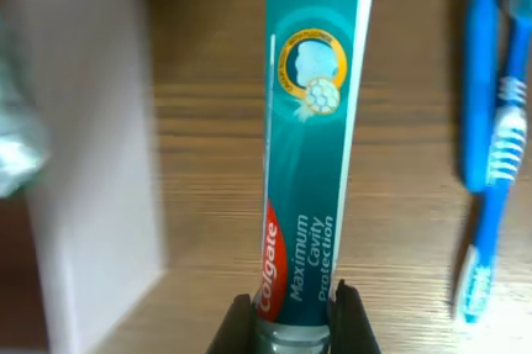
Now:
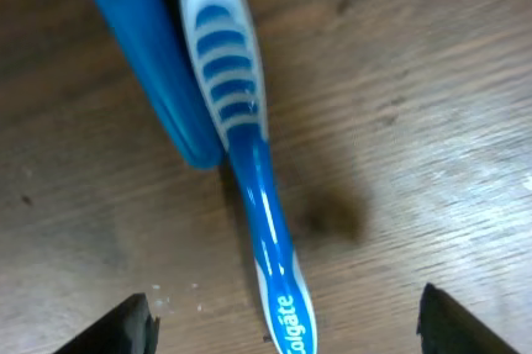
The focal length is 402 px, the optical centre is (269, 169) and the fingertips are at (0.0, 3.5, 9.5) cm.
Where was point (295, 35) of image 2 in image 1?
[529, 149]
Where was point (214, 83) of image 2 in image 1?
[500, 156]
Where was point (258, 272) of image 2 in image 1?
[472, 252]
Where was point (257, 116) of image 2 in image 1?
[513, 177]
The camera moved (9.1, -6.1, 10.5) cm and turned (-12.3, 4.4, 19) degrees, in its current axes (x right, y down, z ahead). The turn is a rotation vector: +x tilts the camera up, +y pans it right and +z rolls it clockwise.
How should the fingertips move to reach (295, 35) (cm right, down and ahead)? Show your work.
Match in image 1: (529, 149)
Lens distortion: small
Corrected for the turn = (529, 149) rotated by (12.3, -4.4, -19) degrees = (466, -16)
Shift in x = 466 - 295 = 171 px
Pixels from centre = 466 - 269 = 197 px
Depth = (focal length · move right - pixels from centre · move ahead) / shift = (402 · 9.1 - 197 · 10.5) / 171 = (3658.2 - 2068.5) / 171 = 1589.7 / 171 = 9.3 cm
Right of the camera = (x - centre x) · depth / focal length = (295 - 269) · 9.3 / 402 = 0.6 cm
Down from the camera = (y - centre y) · depth / focal length = (35 - 169) · 9.3 / 402 = -3.1 cm
From the fingertips = (right, down, depth) - fingertips = (0.6, -3.1, 9.3) - (0.0, 3.5, 9.5) = (0.6, -6.6, -0.2) cm
Would closing now pinch that exact spot? no
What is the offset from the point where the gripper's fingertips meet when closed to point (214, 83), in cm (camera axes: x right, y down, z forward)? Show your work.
Match in image 1: (500, 156)
Lens distortion: small
Corrected for the turn = (500, 156) rotated by (12.3, -4.4, -19) degrees = (440, 0)
Shift in x = 440 - 214 = 226 px
Pixels from centre = 440 - 269 = 171 px
Depth = (focal length · move right - pixels from centre · move ahead) / shift = (402 · 9.1 - 171 · 10.5) / 226 = (3658.2 - 1795.5) / 226 = 1862.7 / 226 = 8.2 cm
Right of the camera = (x - centre x) · depth / focal length = (214 - 269) · 8.2 / 402 = -1.1 cm
Down from the camera = (y - centre y) · depth / focal length = (83 - 169) · 8.2 / 402 = -1.8 cm
From the fingertips = (right, down, depth) - fingertips = (-1.1, -1.8, 8.2) - (0.0, 3.5, 9.5) = (-1.1, -5.3, -1.3) cm
Would closing now pinch that exact spot? no
